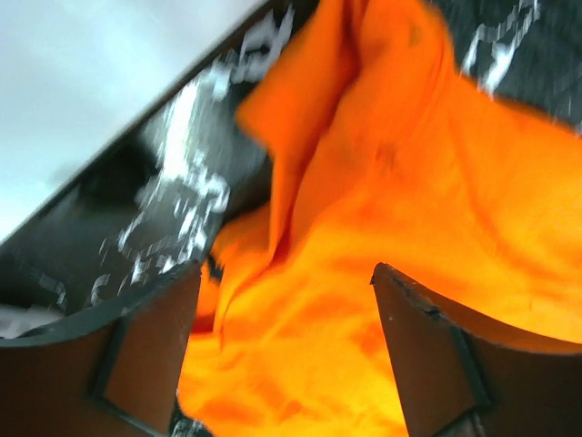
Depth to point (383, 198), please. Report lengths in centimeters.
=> roughly 16.1 centimeters
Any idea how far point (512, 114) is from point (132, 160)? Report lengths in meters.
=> roughly 0.164 meters
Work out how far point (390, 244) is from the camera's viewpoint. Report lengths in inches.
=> roughly 7.0 inches
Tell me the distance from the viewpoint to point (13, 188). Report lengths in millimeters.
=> roughly 131 millimeters
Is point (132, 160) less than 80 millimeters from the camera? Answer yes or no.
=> no
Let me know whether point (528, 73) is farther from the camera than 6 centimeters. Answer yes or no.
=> yes
